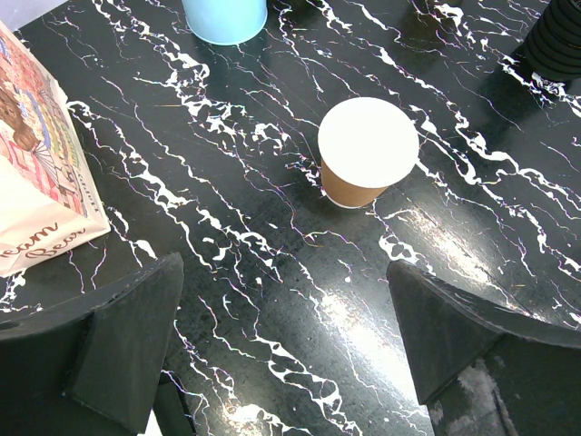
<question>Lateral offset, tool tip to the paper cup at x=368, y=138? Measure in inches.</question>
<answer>right by 2.6</answer>
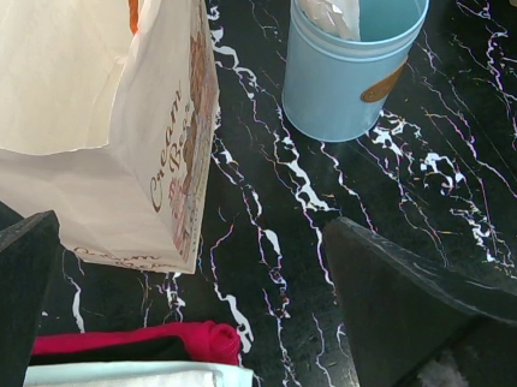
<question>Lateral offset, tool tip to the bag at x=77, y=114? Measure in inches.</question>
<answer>left by 4.4</answer>
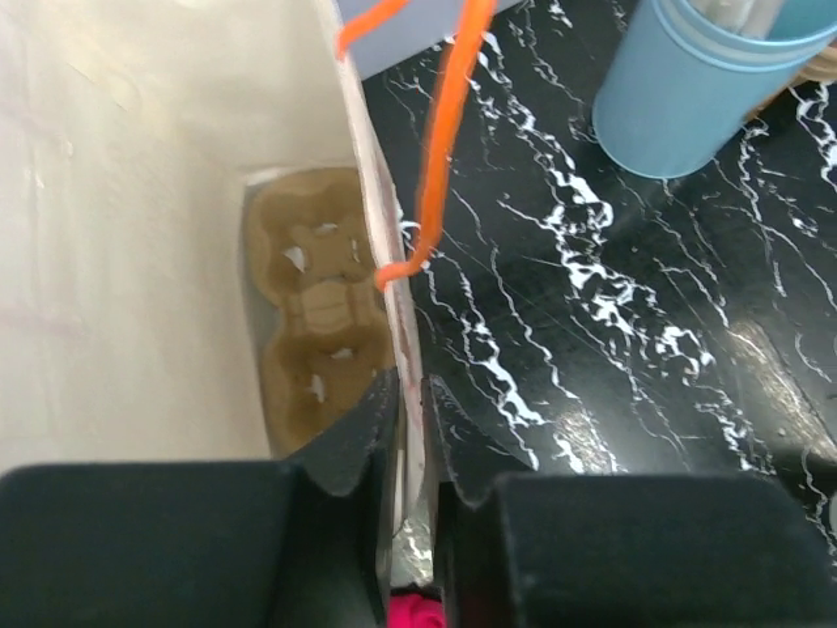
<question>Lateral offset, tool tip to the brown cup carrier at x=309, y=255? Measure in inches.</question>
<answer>left by 3.3</answer>
